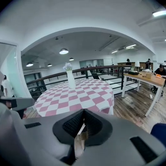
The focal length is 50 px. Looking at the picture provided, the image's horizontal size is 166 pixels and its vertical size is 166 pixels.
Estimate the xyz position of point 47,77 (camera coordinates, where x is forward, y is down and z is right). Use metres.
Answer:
(1.191, -0.161, -0.988)

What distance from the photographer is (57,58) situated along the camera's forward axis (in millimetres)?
4754

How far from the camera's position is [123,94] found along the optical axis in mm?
1241

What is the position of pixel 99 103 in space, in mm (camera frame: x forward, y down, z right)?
(314, 140, 113)

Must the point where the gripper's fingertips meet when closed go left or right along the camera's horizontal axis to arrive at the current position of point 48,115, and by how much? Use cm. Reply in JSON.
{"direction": "left", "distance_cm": 22.5}

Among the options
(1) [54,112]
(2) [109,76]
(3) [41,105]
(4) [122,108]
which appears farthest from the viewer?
(2) [109,76]

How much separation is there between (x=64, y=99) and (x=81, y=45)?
484.5 cm

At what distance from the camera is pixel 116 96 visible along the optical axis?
1365 millimetres

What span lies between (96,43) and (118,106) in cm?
497.6

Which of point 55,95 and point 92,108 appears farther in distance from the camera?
point 55,95

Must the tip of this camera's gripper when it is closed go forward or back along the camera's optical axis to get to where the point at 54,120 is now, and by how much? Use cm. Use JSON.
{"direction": "back", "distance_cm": 5.3}

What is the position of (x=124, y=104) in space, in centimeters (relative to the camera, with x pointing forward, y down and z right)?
(98.9, 57.8, 111.4)

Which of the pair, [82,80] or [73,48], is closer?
[82,80]

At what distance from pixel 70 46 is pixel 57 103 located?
15.603 feet

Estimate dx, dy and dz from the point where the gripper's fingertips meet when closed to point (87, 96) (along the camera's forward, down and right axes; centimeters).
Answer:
(30.7, 6.3, 4.6)

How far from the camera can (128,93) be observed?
1.385 metres

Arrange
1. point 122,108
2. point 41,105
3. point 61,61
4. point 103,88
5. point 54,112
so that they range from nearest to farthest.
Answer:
point 54,112 < point 41,105 < point 103,88 < point 122,108 < point 61,61

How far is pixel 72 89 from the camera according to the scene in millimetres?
618

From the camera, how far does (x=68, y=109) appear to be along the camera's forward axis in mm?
295

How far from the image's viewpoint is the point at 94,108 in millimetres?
275

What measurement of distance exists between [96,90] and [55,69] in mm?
5926

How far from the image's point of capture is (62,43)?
2.924m

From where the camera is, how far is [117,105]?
1.042 m

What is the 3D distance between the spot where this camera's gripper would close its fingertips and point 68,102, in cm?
30.9

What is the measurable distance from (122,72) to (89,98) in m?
1.695

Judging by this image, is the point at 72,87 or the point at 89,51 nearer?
the point at 72,87

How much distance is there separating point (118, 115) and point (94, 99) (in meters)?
0.960
